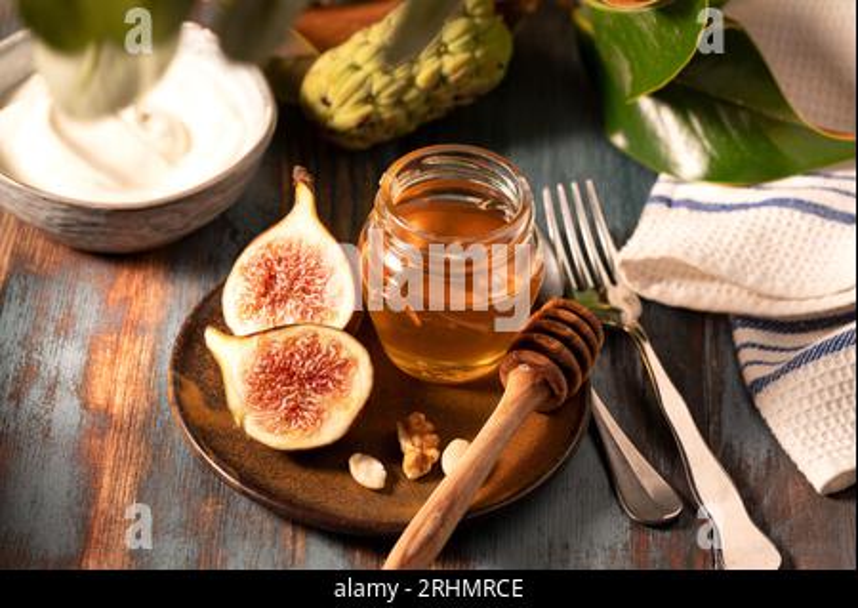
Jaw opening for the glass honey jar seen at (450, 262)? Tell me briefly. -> Probably around 0.066m.
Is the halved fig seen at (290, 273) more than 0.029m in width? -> yes
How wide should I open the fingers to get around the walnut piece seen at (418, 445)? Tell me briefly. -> Something like 0.014m.
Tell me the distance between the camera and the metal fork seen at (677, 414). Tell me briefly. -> Estimated at 0.642m.
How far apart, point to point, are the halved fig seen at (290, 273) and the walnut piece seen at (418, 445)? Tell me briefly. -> Approximately 0.089m.
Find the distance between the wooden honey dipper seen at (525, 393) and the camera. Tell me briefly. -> 0.598m, roughly.
